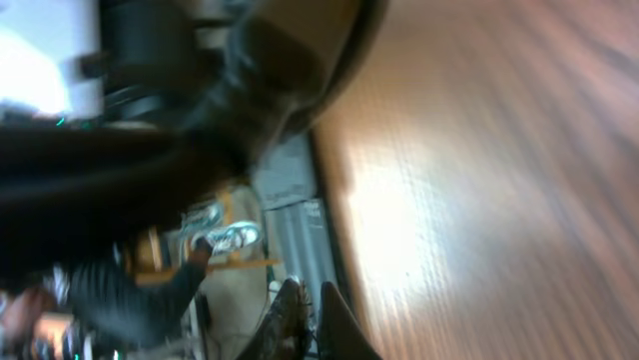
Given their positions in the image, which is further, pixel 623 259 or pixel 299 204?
pixel 299 204

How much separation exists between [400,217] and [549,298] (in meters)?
0.098

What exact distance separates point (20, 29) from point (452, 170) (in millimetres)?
244

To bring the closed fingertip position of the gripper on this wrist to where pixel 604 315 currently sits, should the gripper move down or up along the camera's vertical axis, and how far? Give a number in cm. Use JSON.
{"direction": "down", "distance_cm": 3.4}

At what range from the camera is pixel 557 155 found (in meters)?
0.173

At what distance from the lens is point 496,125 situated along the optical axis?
0.635ft

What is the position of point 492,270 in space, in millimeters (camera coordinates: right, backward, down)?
(107, -196, 56)

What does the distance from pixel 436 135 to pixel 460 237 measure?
6.9cm

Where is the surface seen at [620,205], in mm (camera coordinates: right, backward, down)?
(148, -156, 13)

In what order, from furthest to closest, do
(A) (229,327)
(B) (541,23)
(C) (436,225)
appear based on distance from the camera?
(A) (229,327), (C) (436,225), (B) (541,23)

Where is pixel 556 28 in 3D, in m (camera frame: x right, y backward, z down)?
(0.129, -0.173, -0.081)

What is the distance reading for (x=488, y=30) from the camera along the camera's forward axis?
196mm

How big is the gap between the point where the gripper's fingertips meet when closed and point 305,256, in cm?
18.6

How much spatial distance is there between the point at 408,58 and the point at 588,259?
0.162 metres

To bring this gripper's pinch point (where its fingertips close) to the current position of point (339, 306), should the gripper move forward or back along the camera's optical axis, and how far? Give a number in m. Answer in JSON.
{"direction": "back", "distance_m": 0.019}

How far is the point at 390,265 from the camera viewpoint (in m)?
0.244

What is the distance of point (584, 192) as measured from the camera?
0.165 meters

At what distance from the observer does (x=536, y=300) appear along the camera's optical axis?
0.180m

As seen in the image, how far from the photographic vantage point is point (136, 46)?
0.170 m

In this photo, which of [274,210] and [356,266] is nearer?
[356,266]

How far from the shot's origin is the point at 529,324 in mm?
182

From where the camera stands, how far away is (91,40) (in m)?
0.161

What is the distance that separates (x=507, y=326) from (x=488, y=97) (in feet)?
0.449

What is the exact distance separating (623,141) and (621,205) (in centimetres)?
3.1

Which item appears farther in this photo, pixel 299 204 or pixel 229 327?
pixel 229 327

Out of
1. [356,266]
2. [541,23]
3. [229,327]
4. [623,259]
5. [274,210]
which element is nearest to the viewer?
[623,259]

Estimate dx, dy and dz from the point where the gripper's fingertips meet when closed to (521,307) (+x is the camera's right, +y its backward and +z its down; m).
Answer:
(0.118, -0.090, 0.039)
